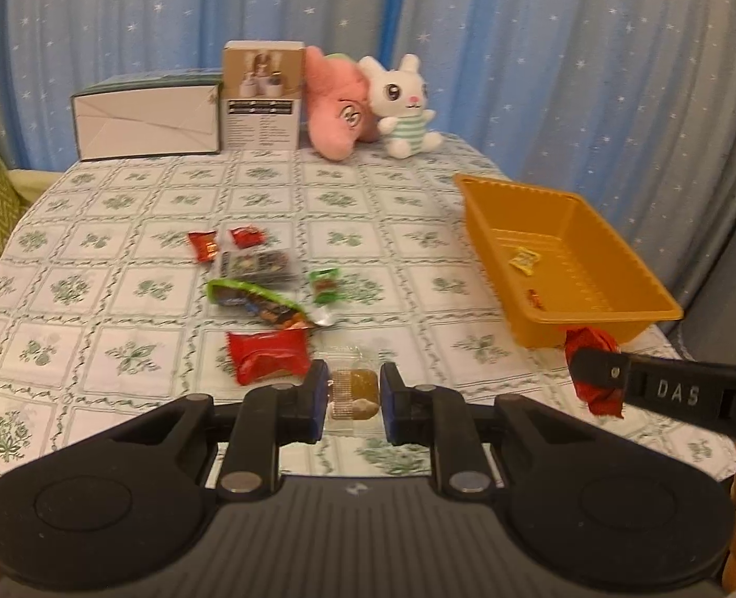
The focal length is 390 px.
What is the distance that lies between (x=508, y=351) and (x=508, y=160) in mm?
761

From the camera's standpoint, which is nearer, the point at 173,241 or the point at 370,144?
the point at 173,241

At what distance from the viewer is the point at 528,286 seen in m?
0.427

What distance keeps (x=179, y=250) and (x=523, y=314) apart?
34.9cm

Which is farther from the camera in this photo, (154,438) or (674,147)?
(674,147)

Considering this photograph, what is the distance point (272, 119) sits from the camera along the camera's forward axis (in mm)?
592

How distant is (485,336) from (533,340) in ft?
0.152

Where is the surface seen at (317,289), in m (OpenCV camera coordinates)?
(-0.046, -0.009, 0.358)

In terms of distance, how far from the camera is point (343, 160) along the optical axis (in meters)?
0.614

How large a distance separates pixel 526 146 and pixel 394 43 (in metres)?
0.437

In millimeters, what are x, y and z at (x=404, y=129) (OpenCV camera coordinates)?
(64, -288, 622)

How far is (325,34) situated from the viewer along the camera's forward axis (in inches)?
27.82

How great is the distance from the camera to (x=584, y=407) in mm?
302

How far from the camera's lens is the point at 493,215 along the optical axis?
50.5 cm

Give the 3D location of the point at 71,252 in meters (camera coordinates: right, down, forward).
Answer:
(-0.341, -0.048, 0.354)

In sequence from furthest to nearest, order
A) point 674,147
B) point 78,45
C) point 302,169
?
point 674,147 > point 78,45 > point 302,169

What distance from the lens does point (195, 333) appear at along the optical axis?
310mm

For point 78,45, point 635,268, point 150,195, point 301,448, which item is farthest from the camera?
point 78,45

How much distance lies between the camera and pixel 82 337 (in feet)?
0.915

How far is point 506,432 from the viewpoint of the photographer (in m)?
0.085

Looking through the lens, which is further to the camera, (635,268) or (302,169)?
(302,169)

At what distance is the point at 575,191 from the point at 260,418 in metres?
1.110

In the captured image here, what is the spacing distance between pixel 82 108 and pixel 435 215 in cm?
60.2
